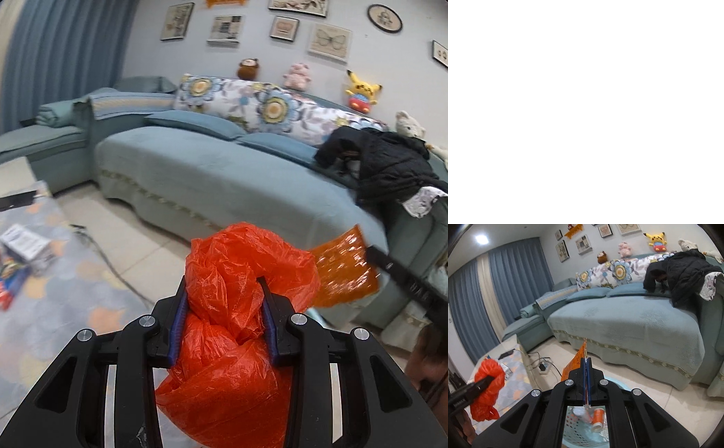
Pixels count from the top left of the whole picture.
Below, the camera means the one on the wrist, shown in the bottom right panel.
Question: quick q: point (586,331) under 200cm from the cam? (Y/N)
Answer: Y.

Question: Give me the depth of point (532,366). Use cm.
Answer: Approximately 111.2cm.

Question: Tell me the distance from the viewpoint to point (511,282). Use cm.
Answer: Approximately 177.8cm.

